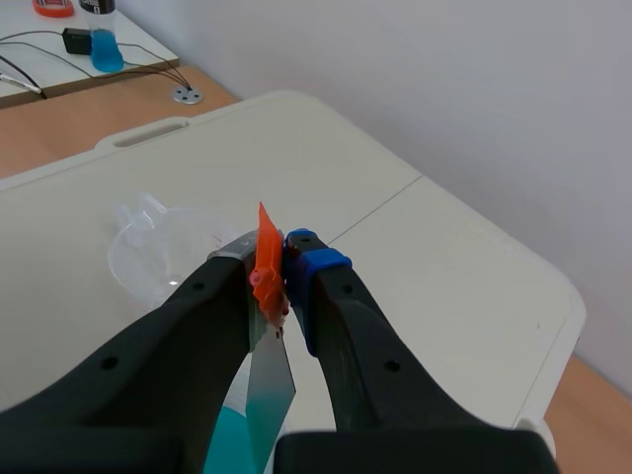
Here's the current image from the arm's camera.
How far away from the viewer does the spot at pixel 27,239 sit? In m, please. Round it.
0.36 metres.
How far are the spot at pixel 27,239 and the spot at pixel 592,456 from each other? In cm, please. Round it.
75 centimetres.
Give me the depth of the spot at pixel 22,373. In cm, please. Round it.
29 centimetres.
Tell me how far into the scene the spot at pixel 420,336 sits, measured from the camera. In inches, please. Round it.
15 inches.
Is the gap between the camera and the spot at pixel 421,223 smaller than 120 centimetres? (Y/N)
Y.
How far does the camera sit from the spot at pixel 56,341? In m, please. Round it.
0.31 metres.
